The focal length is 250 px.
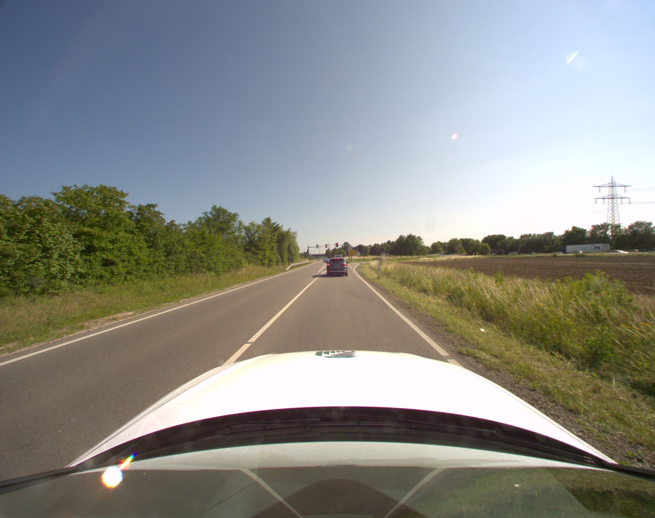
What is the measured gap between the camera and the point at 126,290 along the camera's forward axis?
10.1m

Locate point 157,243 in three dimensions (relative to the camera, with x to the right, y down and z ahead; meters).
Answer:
(-9.70, -0.76, 13.61)

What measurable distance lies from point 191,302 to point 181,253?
7656mm

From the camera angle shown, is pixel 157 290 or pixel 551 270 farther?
pixel 551 270

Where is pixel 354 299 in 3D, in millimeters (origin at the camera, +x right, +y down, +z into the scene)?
(827, 1522, 9037)

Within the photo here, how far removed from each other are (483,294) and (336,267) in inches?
535

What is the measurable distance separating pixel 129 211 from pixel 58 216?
443cm

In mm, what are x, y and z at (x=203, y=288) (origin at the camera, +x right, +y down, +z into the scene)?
(-6919, 1661, 13228)

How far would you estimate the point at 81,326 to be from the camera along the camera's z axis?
6038mm

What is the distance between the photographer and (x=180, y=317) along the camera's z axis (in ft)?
22.0

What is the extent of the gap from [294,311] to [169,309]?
4078 millimetres

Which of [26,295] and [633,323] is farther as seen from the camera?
[26,295]

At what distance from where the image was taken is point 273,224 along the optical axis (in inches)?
1360

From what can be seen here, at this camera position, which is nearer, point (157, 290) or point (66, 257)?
point (66, 257)

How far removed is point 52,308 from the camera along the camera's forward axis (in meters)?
6.22

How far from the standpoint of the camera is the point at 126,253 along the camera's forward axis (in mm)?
11015

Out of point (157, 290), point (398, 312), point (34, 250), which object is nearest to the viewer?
point (398, 312)

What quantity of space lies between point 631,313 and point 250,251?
3146 cm

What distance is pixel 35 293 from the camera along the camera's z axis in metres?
7.45

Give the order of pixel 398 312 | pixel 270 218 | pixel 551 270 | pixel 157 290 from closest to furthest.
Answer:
pixel 398 312 < pixel 157 290 < pixel 551 270 < pixel 270 218

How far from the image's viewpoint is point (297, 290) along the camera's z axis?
1178 centimetres

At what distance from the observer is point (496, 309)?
6.43 metres

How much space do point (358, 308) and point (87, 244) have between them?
34.5 feet
